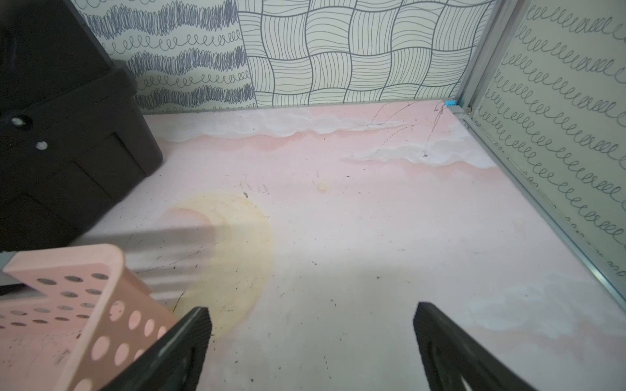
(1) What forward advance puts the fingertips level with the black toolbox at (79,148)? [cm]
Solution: approx. 12.7 cm
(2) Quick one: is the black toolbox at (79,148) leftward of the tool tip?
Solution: yes
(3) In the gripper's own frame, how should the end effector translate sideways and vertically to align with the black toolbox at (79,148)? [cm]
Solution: 20.9 cm to the left, then 3.2 cm up
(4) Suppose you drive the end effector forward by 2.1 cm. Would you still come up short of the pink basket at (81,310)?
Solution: yes
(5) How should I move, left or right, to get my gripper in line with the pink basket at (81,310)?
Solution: left
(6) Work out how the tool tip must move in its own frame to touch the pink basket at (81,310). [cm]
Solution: 15.7 cm to the left, then 4.7 cm down, then 3.6 cm forward
